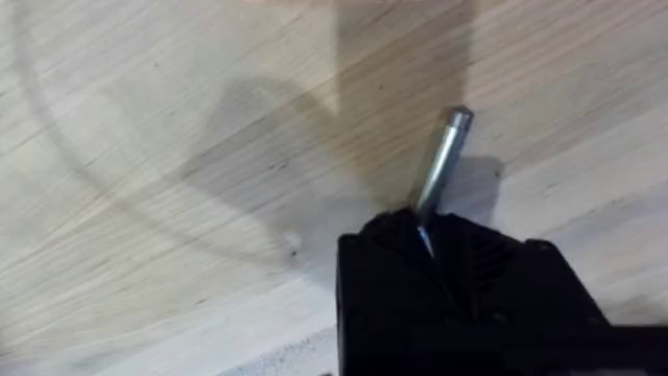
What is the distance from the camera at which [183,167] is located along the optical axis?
189 mm

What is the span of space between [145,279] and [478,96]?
206 millimetres

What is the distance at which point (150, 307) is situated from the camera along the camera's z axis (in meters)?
0.233

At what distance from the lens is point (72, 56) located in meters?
0.161

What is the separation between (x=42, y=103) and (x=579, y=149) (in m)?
0.258

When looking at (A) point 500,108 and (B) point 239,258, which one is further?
(B) point 239,258

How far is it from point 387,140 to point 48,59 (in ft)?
0.502

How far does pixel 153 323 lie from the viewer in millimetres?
239

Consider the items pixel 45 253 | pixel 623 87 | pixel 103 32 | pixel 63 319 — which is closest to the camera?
pixel 103 32

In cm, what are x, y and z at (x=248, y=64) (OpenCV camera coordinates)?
(-3.6, -5.6, 16.6)

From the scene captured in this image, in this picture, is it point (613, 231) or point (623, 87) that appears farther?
point (613, 231)

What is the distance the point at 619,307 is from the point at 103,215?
32.0cm

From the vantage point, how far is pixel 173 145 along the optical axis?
7.20 inches

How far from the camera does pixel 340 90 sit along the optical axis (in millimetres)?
173

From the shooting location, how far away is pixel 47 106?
171 mm

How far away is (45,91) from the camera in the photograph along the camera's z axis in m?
0.168

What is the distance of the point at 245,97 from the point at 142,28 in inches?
1.93

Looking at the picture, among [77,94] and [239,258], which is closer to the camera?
[77,94]

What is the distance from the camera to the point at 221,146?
0.604 feet

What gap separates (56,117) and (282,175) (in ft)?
0.347

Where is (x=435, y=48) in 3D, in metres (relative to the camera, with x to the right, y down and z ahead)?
(0.046, -0.063, 0.166)

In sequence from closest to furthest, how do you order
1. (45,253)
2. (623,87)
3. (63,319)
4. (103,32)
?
1. (103,32)
2. (623,87)
3. (45,253)
4. (63,319)

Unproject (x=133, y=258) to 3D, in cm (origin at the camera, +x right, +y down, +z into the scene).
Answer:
(-11.2, 3.8, 21.4)
